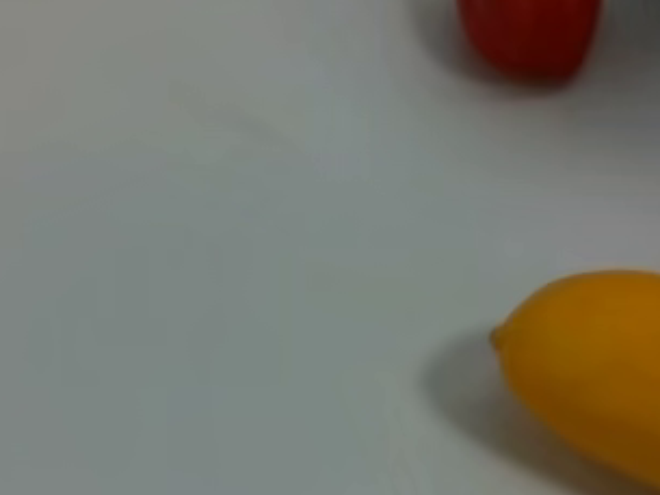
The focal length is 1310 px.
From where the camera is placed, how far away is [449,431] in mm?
434

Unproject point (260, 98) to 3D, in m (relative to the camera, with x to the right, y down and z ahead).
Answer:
(-0.029, -0.063, 0.565)

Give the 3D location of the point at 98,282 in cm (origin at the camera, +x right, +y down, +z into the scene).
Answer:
(-8.5, 1.3, 48.3)

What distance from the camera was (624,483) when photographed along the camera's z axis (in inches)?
16.47

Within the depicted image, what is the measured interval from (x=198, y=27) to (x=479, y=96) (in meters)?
0.132

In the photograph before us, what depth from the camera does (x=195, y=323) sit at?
1.538 feet

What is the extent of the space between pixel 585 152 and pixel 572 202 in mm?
32

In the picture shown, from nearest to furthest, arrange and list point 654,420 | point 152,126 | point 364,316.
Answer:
point 654,420, point 364,316, point 152,126

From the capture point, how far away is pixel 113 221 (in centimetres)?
50.6

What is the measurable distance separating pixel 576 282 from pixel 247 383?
0.118 meters

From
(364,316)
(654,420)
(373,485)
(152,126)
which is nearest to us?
(654,420)

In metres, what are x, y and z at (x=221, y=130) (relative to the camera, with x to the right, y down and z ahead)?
(-0.045, -0.048, 0.549)

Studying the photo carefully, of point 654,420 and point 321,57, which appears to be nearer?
point 654,420

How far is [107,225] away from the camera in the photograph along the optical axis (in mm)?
505

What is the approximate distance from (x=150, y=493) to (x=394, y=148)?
0.195 m

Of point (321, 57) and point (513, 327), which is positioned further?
point (321, 57)

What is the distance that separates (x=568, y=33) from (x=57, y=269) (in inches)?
9.00

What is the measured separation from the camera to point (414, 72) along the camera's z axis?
22.83 inches

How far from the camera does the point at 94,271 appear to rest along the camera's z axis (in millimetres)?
486

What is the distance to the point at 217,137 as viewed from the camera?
1.788 feet

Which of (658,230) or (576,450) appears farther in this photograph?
(658,230)

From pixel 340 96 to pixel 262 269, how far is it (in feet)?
0.363

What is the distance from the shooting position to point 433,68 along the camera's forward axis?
0.583 m
